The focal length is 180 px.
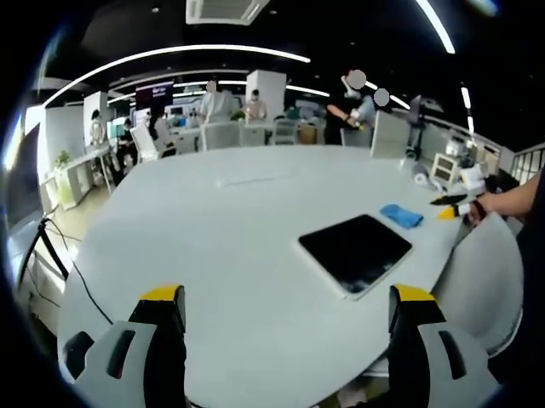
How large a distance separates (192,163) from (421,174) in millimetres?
1195

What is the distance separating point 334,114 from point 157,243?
1787 millimetres

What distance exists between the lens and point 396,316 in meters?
0.070

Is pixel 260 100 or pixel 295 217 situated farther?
pixel 260 100

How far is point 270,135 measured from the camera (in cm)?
302.8

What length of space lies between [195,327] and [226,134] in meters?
1.869

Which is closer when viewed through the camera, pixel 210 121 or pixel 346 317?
pixel 346 317

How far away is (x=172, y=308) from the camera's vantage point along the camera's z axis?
7.0cm

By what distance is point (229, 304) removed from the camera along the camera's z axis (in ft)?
0.704

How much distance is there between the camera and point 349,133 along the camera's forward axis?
5.267 feet

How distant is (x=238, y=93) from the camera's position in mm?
5439

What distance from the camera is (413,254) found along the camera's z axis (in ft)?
1.024

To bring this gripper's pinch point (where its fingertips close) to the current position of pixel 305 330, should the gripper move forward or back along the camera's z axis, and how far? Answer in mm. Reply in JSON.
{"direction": "forward", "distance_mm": 65}

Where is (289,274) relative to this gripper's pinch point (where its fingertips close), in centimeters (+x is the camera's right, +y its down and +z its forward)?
(1.2, 5.6, 14.9)

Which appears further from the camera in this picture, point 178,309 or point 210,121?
point 210,121

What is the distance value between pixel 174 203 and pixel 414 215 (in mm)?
679

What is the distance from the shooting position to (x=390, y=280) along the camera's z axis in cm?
25.7

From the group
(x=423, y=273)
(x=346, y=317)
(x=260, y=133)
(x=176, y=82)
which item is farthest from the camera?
(x=176, y=82)

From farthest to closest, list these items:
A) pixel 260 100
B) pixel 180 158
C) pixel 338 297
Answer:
pixel 260 100 → pixel 180 158 → pixel 338 297

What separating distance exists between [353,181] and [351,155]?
55.9 cm

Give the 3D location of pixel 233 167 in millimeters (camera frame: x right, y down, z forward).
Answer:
(-213, -173, 749)

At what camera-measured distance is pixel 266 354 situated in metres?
0.158

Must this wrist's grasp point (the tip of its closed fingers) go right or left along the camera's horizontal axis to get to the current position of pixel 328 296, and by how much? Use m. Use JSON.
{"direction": "right", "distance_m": 0.069}

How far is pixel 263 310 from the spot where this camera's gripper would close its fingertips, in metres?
0.127

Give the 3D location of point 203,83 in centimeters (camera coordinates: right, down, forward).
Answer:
(-262.9, -405.4, 449.5)

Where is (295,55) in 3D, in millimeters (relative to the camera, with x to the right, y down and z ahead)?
(320, -3834, 3382)

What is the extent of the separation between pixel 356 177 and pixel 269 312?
68.0 cm
